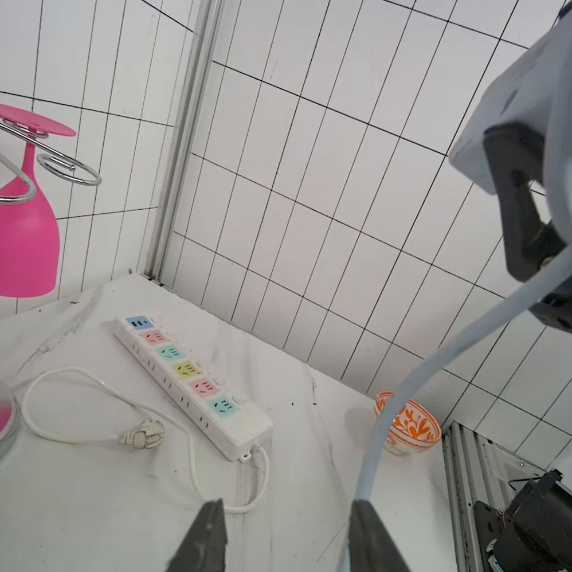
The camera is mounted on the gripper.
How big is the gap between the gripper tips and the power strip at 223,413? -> about 43.6 centimeters
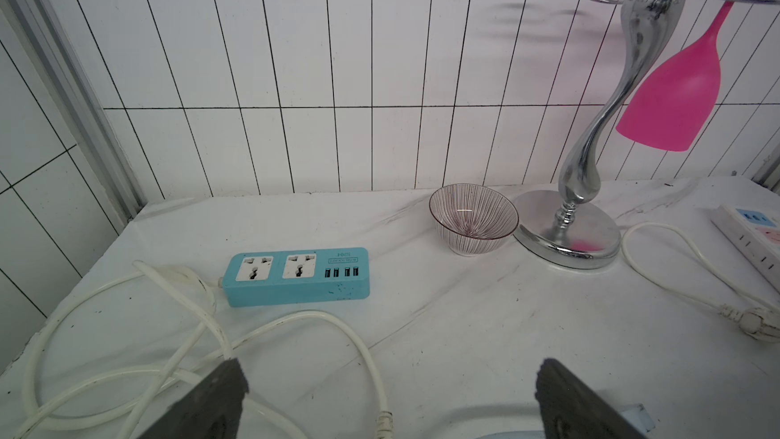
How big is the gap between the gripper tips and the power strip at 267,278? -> about 25.5 centimeters
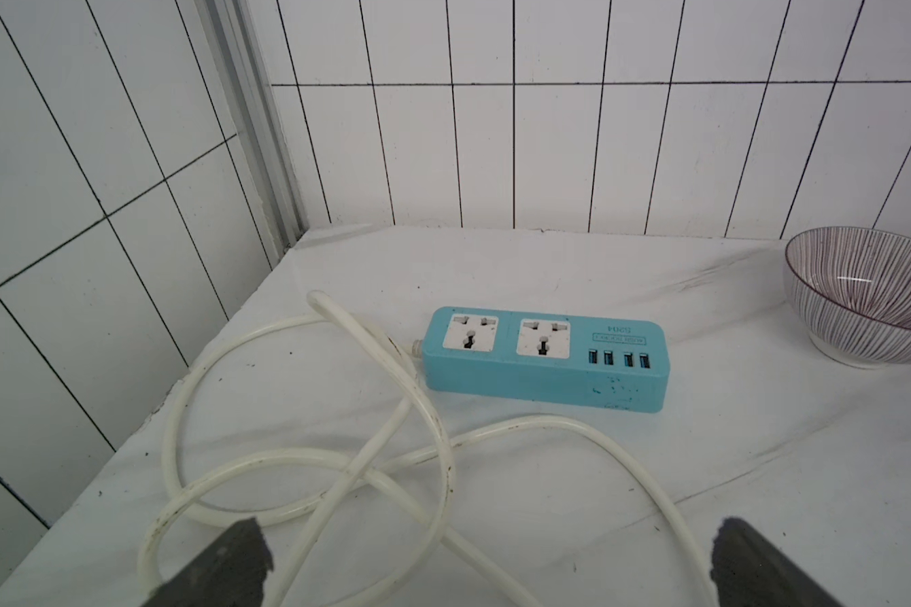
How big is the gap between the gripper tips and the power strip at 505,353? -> about 19.0 centimeters
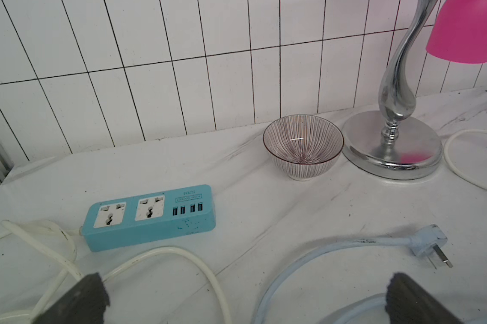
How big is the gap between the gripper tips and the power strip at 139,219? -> about 27.7 centimeters
